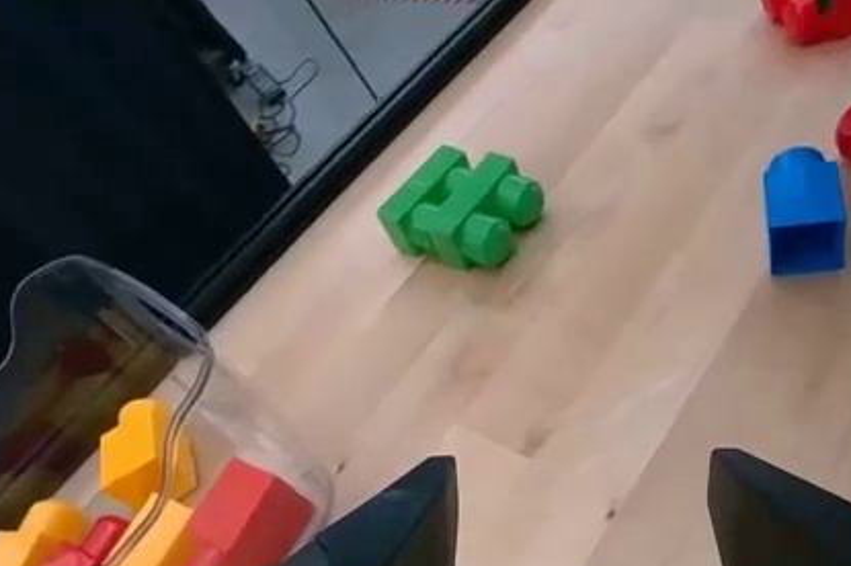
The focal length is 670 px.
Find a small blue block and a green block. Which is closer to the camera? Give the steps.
Small blue block: at (802, 179), depth ≈ 29.8 cm
Green block: at (456, 212), depth ≈ 37.0 cm
Depths: 29.8 < 37.0
Closer to the camera: small blue block
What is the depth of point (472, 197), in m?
0.372
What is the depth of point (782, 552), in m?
0.079
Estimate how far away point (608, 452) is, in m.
0.287
